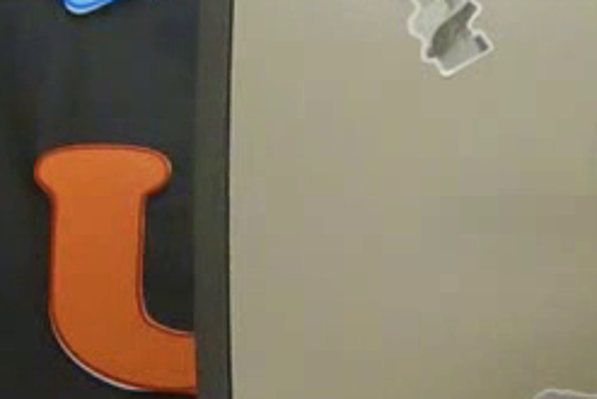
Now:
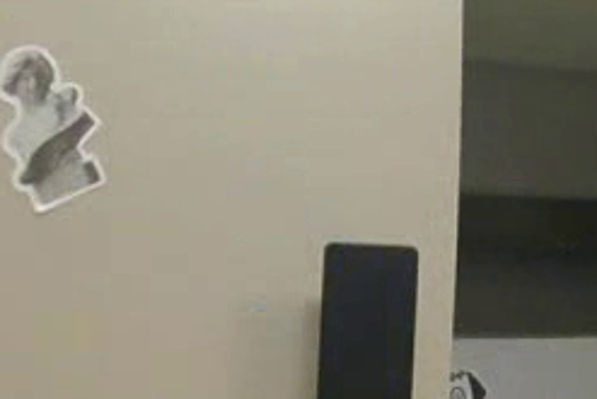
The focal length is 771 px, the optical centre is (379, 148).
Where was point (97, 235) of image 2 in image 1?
[493, 100]
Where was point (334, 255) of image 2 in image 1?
out of view
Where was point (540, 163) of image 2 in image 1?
out of view
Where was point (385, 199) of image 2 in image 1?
out of view
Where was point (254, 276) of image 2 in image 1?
out of view
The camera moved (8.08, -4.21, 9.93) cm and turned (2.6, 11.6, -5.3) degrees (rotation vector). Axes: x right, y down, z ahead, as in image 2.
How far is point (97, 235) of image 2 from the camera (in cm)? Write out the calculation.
Same point in image 1: (493, 100)
Lens distortion: too large to triangulate
Depth by eye ≈ 25.6 cm
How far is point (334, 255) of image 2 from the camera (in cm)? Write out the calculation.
Same point in image 1: out of view, so can't triangulate
Depth by eye ≈ 23.7 cm
